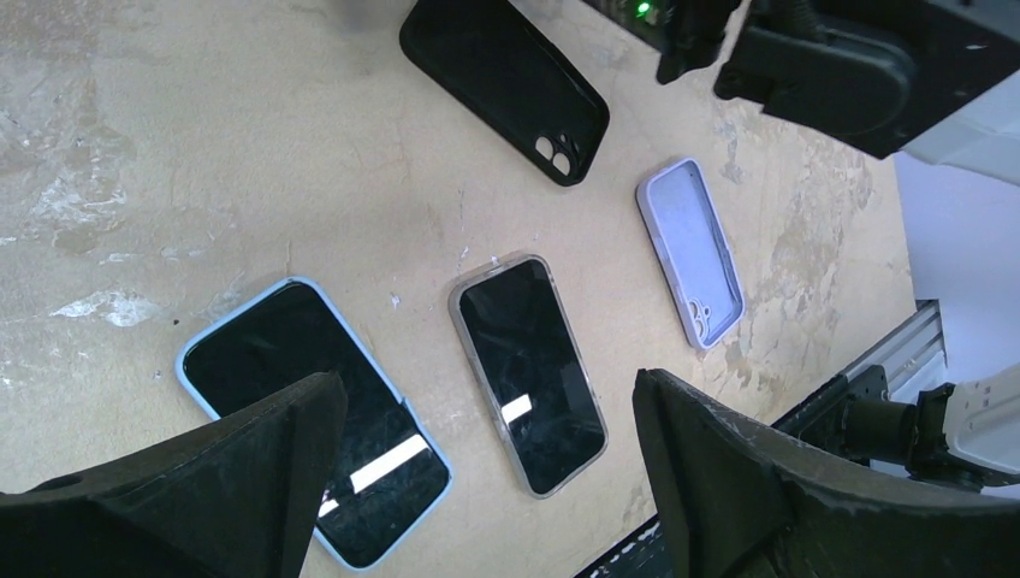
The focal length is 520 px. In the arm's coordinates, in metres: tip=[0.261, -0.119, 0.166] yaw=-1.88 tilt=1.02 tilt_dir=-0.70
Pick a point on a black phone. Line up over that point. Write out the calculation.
Black phone: pixel (504, 306)
Where the gripper would land: (354, 358)
Gap right in the picture: about 0.093 m
Gap up in the picture: about 0.031 m
Picture right, in the arm's axes = (cos(yaw), sin(yaw)) = (cos(-1.88), sin(-1.88)) = (-0.304, -0.953)
Picture up, in the arm's axes = (-sin(yaw), cos(yaw)) = (0.953, -0.304)
Move = gap right * picture right + gap up * picture up = 0.093 * (-0.304, -0.953) + 0.031 * (0.953, -0.304) = (0.001, -0.098) m
Goal = tip + move = (0.261, -0.119) + (0.001, -0.098) = (0.262, -0.217) m
Distance to move = sqrt(0.001^2 + (-0.098)^2) = 0.098 m
Lined up before the move (within 0.02 m)? 0.098 >= 0.02, so no
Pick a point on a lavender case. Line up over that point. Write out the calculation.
Lavender case: pixel (674, 199)
Where the gripper would land: (354, 358)
Gap right in the picture: about 0.260 m
Gap up in the picture: about 0.124 m
Picture right, in the arm's axes = (cos(yaw), sin(yaw)) = (cos(-1.88), sin(-1.88)) = (-0.304, -0.953)
Picture up, in the arm's axes = (-sin(yaw), cos(yaw)) = (0.953, -0.304)
Move = gap right * picture right + gap up * picture up = 0.260 * (-0.304, -0.953) + 0.124 * (0.953, -0.304) = (0.039, -0.285) m
Goal = tip + move = (0.261, -0.119) + (0.039, -0.285) = (0.300, -0.404) m
Distance to move = sqrt(0.039^2 + (-0.285)^2) = 0.288 m
Lined up before the move (within 0.02 m)? 0.288 >= 0.02, so no
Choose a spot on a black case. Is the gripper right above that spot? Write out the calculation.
Black case: pixel (473, 41)
Where the gripper would land: (354, 358)
Gap right in the picture: about 0.069 m
Gap up in the picture: about 0.196 m
Picture right, in the arm's axes = (cos(yaw), sin(yaw)) = (cos(-1.88), sin(-1.88)) = (-0.304, -0.953)
Picture up, in the arm's axes = (-sin(yaw), cos(yaw)) = (0.953, -0.304)
Move = gap right * picture right + gap up * picture up = 0.069 * (-0.304, -0.953) + 0.196 * (0.953, -0.304) = (0.166, -0.125) m
Goal = tip + move = (0.261, -0.119) + (0.166, -0.125) = (0.427, -0.244) m
Distance to move = sqrt(0.166^2 + (-0.125)^2) = 0.208 m
Lined up (within 0.02 m)? 0.208 >= 0.02, so no
